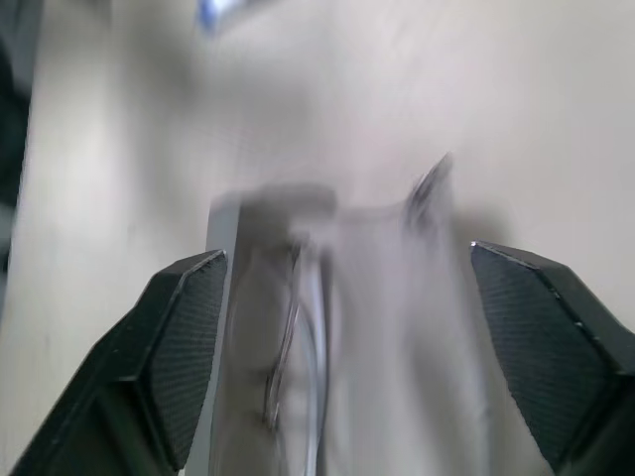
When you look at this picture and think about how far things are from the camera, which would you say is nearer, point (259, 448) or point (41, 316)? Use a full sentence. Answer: In the depth comparison of point (259, 448) and point (41, 316), the closer one is point (259, 448).
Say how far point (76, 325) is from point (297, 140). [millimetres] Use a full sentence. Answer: The estimated distance from point (297, 140) to point (76, 325) is 146 millimeters.
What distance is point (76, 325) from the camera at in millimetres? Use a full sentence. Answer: The distance between the camera and point (76, 325) comes out to 194 millimeters.
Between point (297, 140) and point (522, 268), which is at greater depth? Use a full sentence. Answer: Between point (297, 140) and point (522, 268), the object deeper in the scene is point (297, 140).
